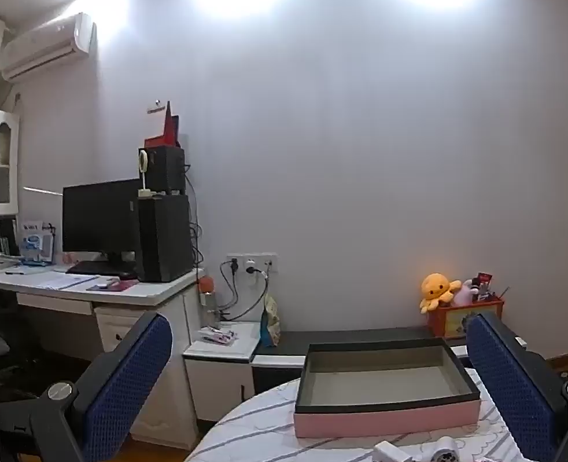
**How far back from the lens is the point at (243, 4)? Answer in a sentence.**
The distance from the camera to the point at (243, 4) is 1.6 meters.

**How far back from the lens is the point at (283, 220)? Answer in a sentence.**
The distance from the camera to the point at (283, 220) is 1.6 meters.

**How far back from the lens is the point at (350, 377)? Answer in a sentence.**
The distance from the camera to the point at (350, 377) is 0.6 meters.

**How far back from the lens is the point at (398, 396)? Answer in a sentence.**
The distance from the camera to the point at (398, 396) is 0.5 meters.

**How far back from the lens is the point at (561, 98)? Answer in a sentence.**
The distance from the camera to the point at (561, 98) is 1.4 meters.

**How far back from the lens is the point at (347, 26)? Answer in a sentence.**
The distance from the camera to the point at (347, 26) is 1.5 meters.

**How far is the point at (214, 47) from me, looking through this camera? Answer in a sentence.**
The distance between the lens and the point at (214, 47) is 1.6 meters.

